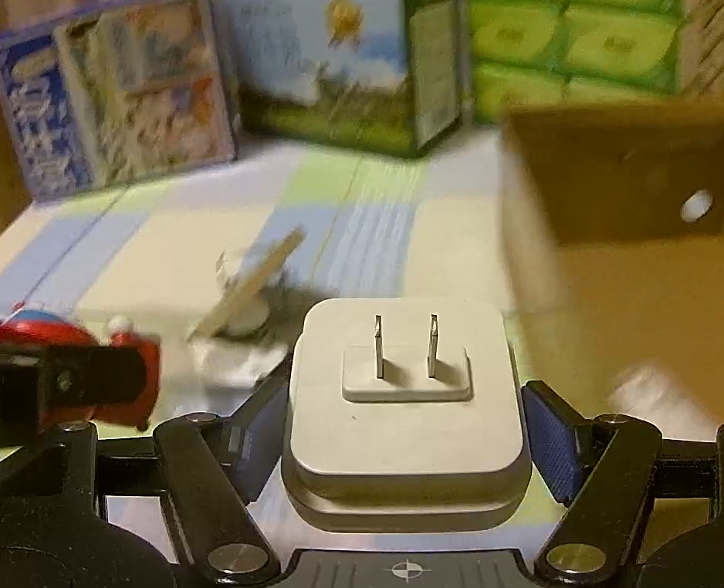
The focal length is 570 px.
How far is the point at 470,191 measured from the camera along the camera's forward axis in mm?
556

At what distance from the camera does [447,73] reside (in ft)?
2.031

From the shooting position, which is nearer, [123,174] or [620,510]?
[620,510]

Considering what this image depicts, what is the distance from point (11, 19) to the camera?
1.500 m

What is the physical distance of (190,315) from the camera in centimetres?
45.0

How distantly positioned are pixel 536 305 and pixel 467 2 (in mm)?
455

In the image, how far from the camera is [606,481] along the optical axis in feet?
0.242

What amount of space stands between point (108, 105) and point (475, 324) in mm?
603

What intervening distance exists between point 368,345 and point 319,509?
39 millimetres

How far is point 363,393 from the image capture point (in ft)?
0.402

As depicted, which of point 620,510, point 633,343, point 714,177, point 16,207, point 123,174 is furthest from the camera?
point 16,207

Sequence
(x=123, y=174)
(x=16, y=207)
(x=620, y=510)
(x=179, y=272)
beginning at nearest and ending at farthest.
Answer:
(x=620, y=510) < (x=179, y=272) < (x=123, y=174) < (x=16, y=207)

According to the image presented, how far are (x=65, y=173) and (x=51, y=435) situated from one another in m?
0.655

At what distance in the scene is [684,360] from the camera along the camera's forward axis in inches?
13.41

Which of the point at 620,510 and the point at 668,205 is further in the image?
the point at 668,205

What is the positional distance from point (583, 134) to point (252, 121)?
1.511 feet

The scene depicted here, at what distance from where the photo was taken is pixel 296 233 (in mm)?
414

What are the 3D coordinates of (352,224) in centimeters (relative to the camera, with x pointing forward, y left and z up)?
(53.4, 0.9, 6.4)

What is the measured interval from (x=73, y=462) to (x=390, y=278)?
0.391 meters

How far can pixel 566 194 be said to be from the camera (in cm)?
43.0

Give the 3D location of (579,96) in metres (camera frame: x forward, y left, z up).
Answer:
(0.565, -0.233, 0.212)

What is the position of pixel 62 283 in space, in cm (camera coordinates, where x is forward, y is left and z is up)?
(51.0, 29.2, 0.6)

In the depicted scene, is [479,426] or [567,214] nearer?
[479,426]
